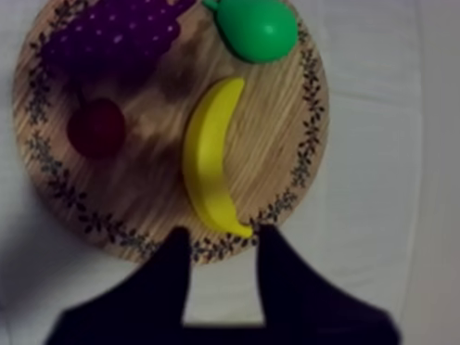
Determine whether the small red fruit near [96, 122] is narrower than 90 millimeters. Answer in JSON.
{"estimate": true}
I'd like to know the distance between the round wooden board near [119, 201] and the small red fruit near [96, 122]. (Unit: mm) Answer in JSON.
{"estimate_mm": 77}
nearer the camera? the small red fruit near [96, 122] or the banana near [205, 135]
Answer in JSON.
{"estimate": "small red fruit"}
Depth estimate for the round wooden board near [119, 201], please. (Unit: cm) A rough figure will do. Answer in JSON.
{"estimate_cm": 29}
